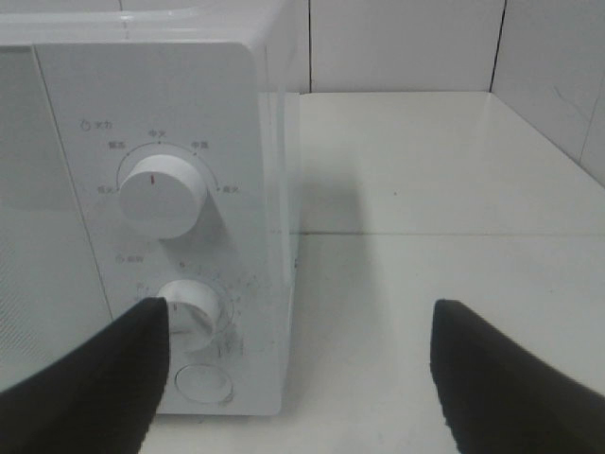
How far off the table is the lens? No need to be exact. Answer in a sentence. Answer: The camera is at 285 mm.
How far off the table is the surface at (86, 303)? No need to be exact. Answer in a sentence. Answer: It's 109 mm up.
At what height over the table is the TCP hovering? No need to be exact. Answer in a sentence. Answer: The tips are 199 mm up.
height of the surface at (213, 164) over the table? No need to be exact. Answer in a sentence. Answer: Its height is 195 mm.
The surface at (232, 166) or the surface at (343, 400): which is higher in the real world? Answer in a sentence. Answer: The surface at (232, 166) is higher.
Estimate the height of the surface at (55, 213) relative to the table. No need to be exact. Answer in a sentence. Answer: Its height is 167 mm.
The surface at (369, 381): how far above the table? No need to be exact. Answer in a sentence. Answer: Its height is 0 mm.
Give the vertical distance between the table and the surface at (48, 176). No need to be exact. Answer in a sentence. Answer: Its height is 188 mm.
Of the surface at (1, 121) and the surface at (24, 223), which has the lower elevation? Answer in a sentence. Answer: It's the surface at (24, 223).
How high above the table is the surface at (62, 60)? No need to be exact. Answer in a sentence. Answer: It's 242 mm up.
